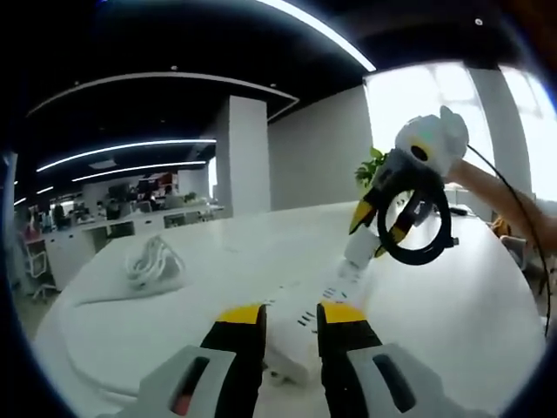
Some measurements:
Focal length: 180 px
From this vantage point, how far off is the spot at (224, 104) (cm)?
250.3

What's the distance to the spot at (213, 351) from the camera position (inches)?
2.3

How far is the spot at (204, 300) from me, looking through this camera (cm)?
20.0

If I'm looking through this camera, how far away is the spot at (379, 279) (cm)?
23.2

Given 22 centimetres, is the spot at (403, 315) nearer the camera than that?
Yes.

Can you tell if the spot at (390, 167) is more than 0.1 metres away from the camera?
Yes.

